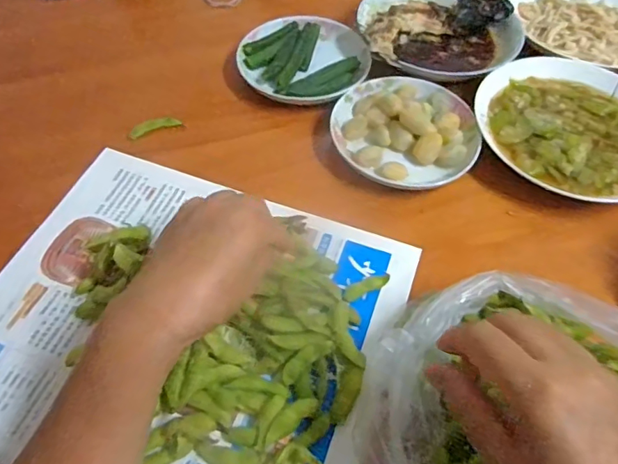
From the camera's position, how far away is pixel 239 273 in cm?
33.0

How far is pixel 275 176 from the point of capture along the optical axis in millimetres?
511

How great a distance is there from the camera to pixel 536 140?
51.5 cm

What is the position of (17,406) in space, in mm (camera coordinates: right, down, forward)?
(-216, 129, 387)

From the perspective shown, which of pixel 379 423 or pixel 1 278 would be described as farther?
pixel 1 278

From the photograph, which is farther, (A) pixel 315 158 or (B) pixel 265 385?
(A) pixel 315 158

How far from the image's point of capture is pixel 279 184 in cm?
50.6

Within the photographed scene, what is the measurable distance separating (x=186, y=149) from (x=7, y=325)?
8.91 inches

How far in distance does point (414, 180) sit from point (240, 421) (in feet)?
0.896

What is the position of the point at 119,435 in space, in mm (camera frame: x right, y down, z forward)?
(-108, 115, 296)

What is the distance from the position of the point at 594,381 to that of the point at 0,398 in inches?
15.73

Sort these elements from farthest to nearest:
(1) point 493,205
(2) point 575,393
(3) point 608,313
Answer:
1. (1) point 493,205
2. (3) point 608,313
3. (2) point 575,393

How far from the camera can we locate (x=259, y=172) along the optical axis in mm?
512

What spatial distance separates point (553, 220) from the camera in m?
0.489

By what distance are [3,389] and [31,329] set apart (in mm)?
48

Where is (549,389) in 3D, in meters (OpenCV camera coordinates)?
(0.111, 0.072, 0.233)

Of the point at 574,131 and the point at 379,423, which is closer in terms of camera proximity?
the point at 379,423

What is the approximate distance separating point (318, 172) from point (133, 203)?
0.185m

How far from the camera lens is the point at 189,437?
0.362 m

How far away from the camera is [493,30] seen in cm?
60.0

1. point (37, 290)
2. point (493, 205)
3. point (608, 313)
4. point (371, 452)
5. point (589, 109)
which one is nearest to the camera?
point (371, 452)

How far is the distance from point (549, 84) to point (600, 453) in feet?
1.495

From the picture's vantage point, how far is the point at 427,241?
1.586ft
